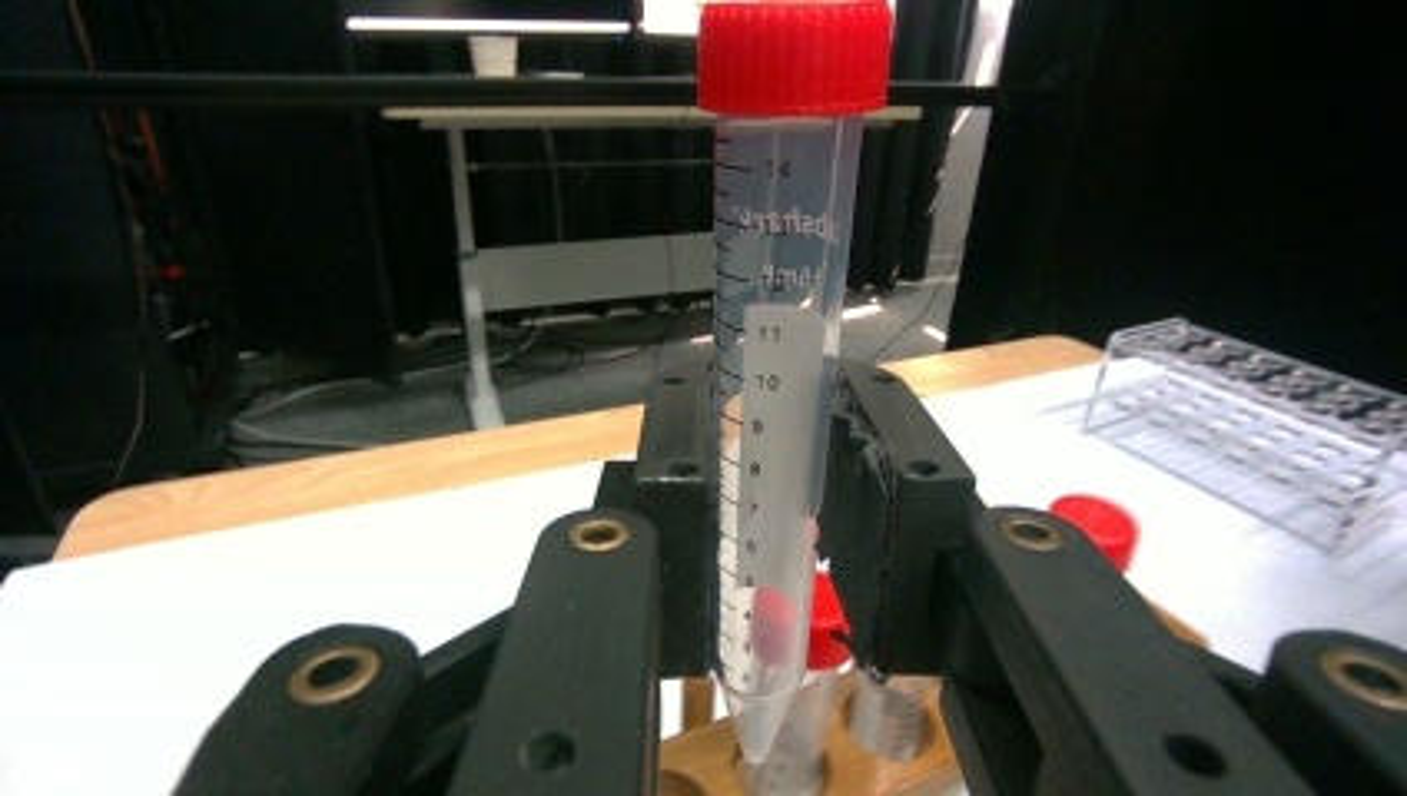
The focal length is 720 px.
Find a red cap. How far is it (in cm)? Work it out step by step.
Location: (794, 54)
Endpoints: (698, 58), (887, 58)
Apparent size = 887 - 698 = 189 px
Actual size ≈ 1.9 cm
Depth = focal length × actual size / apparent size = 720 × 1.9 / 189 = 7.2 cm
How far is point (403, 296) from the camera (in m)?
2.11
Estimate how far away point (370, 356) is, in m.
1.61
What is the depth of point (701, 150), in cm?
217.7
